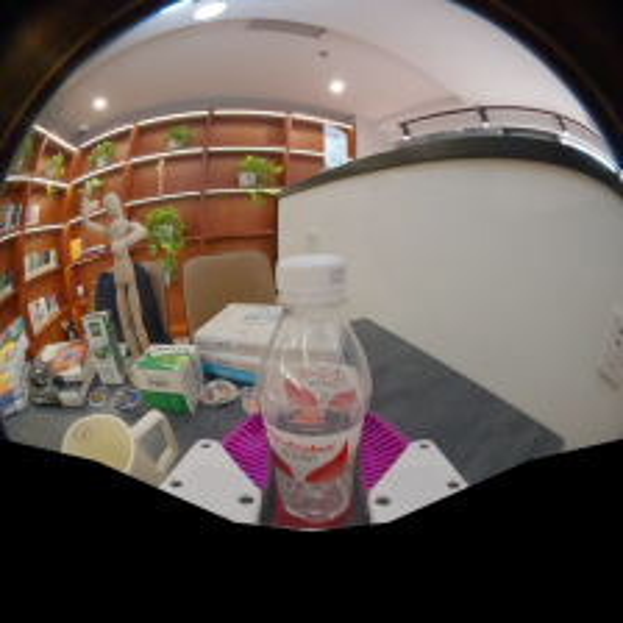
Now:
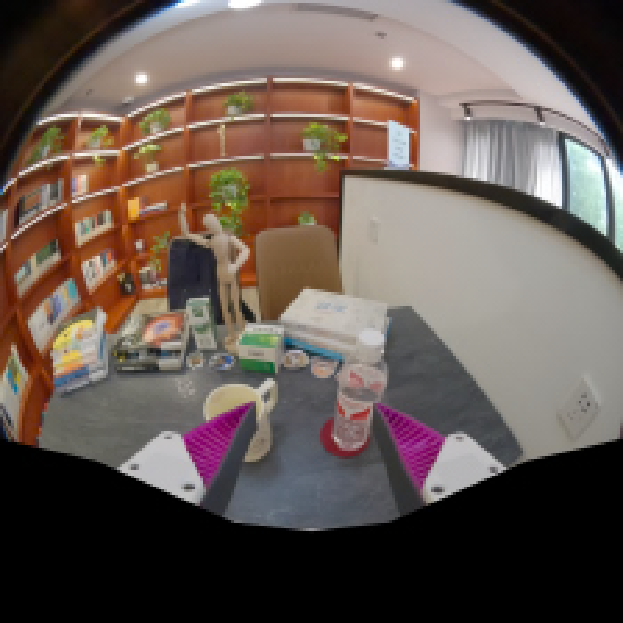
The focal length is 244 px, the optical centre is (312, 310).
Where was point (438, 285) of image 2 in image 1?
[399, 279]
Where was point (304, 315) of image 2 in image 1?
[226, 330]
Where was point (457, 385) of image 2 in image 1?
[456, 393]
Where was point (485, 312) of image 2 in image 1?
[471, 290]
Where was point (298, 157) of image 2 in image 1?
[234, 193]
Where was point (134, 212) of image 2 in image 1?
[76, 254]
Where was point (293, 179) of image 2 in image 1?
[229, 217]
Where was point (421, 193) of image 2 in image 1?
[364, 182]
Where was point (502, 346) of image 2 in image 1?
[505, 324]
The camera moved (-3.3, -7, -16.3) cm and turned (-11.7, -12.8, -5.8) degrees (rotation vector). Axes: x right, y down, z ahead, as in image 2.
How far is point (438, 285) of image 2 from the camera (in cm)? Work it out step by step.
Match in image 1: (399, 279)
Lens distortion: too large to triangulate
Depth ≈ 59.7 cm
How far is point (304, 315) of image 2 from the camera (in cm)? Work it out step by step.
Match in image 1: (226, 330)
Lens distortion: small
Corrected for the turn = (226, 330) rotated by (11.7, 12.8, 5.8) degrees = (284, 274)
Parallax in y = 274 − 315 = -41 px
Pixels from centre = 274 − 310 = -36 px
Depth = (focal length × move down − pixels from centre × move ahead) / parallax = (244 × (-7) − (-36) × (-16.3)) / (-41) = (-1708 − 586.8) / (-41) = -2294.8 / (-41) = 56.0 cm
